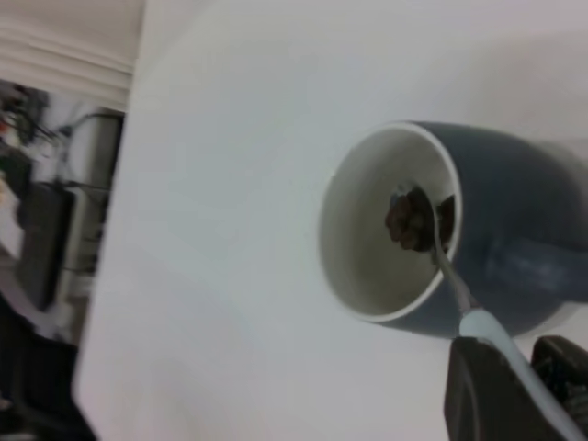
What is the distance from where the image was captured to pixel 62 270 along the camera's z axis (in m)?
1.17

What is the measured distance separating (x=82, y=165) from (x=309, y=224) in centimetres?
92.6

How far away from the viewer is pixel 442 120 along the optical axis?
0.31 meters

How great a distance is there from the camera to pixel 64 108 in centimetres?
138.9

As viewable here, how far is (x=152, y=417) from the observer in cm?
56.5

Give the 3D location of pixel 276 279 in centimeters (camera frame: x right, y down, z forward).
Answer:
(-1.0, 4.1, 42.3)

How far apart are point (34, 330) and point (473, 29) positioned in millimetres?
1235

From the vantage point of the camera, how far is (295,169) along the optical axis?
0.42 m

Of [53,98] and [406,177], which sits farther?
[53,98]

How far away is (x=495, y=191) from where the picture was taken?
0.20 meters

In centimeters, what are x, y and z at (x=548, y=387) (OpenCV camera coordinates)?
(5.4, 3.4, 11.7)

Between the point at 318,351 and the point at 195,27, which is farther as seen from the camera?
the point at 195,27

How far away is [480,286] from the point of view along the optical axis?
0.19m

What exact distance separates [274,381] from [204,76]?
0.32 metres

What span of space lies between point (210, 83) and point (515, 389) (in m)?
0.50

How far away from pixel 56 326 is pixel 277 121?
0.95 m

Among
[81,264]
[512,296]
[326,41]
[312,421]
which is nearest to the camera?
[512,296]

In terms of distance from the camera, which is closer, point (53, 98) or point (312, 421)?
point (312, 421)

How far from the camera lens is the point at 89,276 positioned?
46.18 inches

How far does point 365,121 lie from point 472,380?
0.28 metres

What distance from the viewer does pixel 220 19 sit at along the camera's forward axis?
0.56 metres

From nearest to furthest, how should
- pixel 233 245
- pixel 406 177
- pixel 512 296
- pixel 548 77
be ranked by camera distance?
pixel 512 296, pixel 406 177, pixel 548 77, pixel 233 245

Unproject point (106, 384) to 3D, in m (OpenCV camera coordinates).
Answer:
(-0.221, 0.193, 0.683)
